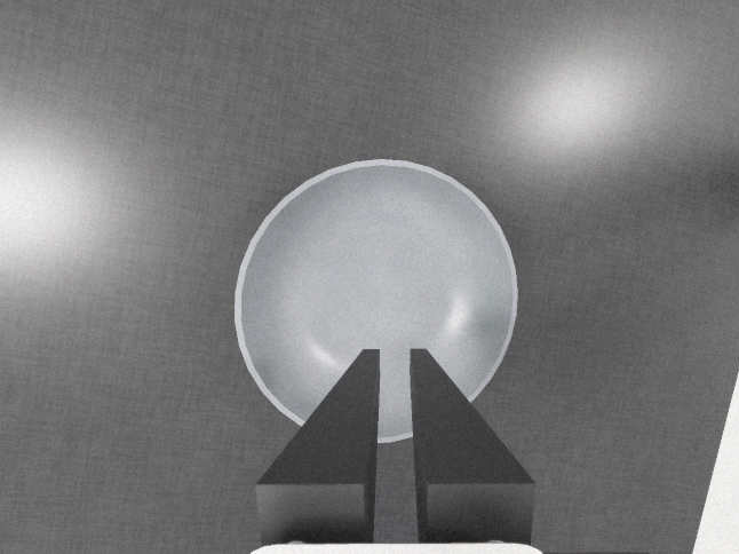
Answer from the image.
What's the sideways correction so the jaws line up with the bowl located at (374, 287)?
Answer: 1.2 cm left
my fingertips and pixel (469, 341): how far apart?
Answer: 10.4 cm
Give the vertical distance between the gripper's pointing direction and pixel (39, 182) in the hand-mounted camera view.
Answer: 6.3 cm up
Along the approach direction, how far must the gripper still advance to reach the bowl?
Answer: 9.2 cm
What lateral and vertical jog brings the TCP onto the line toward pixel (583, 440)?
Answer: 13.7 cm right; 12.6 cm down
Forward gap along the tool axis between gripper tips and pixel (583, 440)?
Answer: 11.3 cm
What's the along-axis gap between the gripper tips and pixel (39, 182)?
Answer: 6.7 cm
